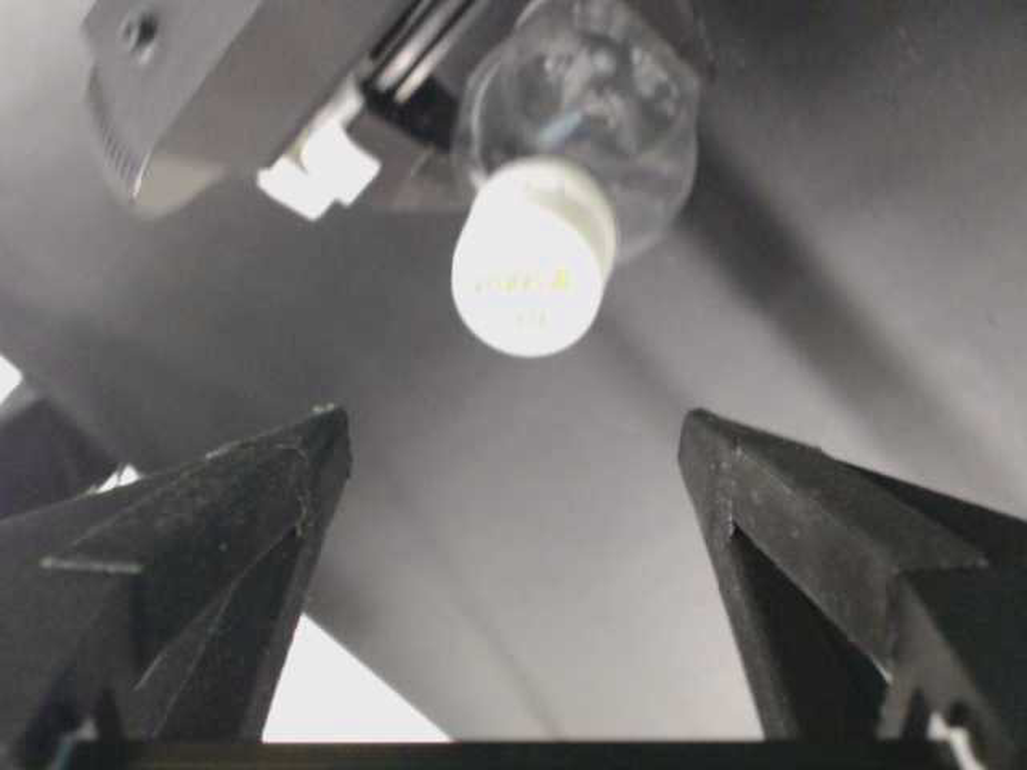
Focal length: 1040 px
check: width of the cap < 0.07 meters?
A. No B. Yes
B
